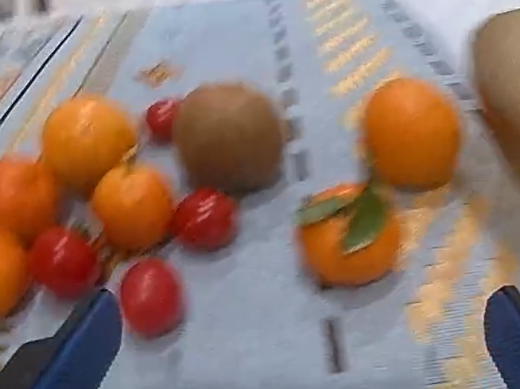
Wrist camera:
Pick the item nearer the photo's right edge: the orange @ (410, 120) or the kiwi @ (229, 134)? the orange
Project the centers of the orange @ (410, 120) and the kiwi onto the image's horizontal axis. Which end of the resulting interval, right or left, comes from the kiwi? left
